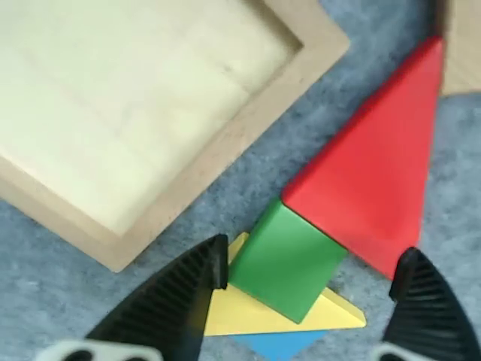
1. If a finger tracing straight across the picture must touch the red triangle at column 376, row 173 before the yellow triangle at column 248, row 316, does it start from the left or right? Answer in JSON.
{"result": "right"}
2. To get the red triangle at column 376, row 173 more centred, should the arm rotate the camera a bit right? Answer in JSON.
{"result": "yes"}
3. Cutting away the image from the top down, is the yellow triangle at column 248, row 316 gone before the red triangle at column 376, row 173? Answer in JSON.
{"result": "no"}
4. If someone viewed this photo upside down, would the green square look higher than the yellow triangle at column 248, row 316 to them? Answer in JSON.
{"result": "no"}
